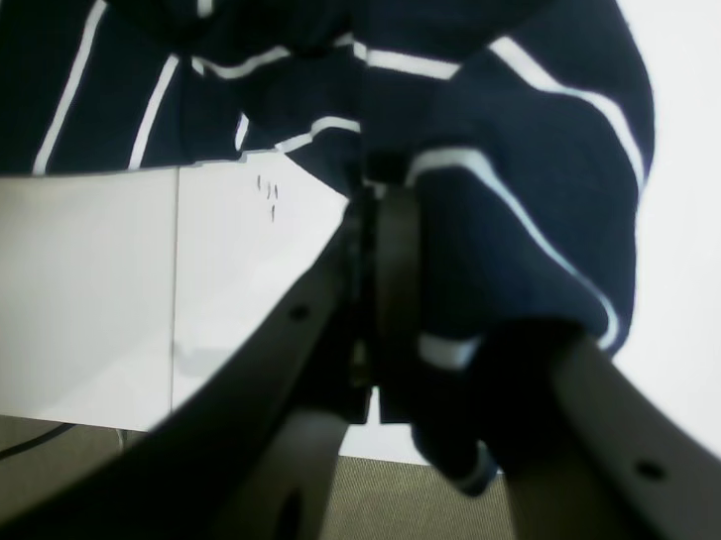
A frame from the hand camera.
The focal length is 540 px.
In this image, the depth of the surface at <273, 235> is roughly 8.6 inches.
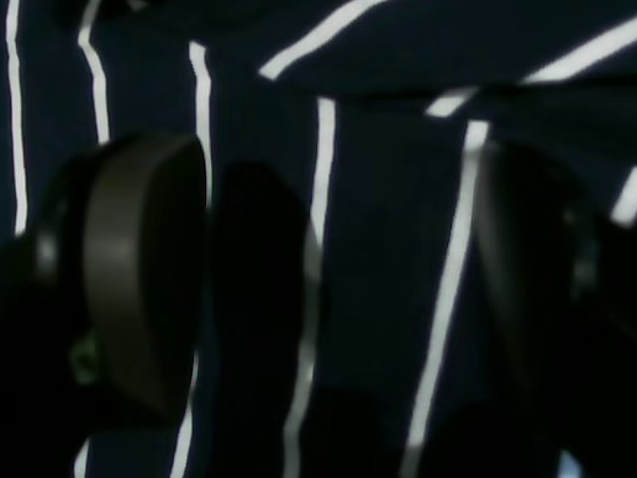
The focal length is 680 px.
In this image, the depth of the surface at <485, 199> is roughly 3.8 inches.
